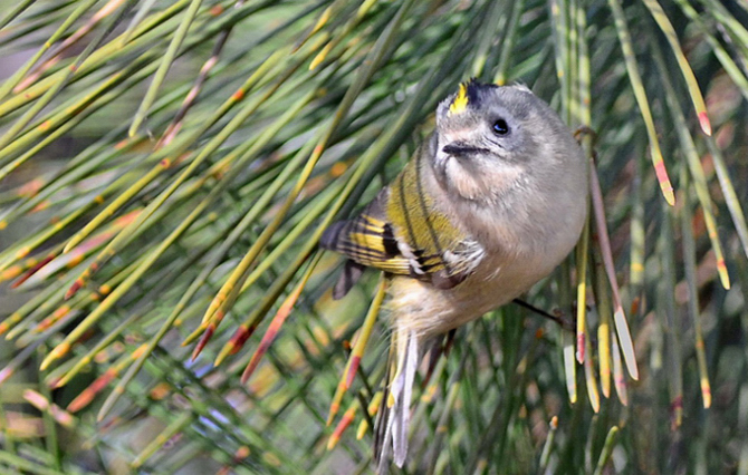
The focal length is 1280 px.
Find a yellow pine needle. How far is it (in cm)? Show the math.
Location: (694, 172)
Opposite edges: (657, 51), (728, 288)
Size in the image = √((728 − 657)² + (288 − 51)²) = 247 px
Real size ≈ 4.4 cm
Depth = focal length × real size ÷ size in the image = 1280 × 4.4 ÷ 247 = 22.8 cm
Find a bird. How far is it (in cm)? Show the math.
Location: (464, 225)
Opposite edges: (377, 453), (542, 102)
Size in the image = √((542 − 377)² + (453 − 102)²) = 388 px
Real size ≈ 8.9 cm
Depth = focal length × real size ÷ size in the image = 1280 × 8.9 ÷ 388 = 29.4 cm
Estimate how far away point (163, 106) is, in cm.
27.9
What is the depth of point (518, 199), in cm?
29.2
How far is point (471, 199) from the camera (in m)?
0.302
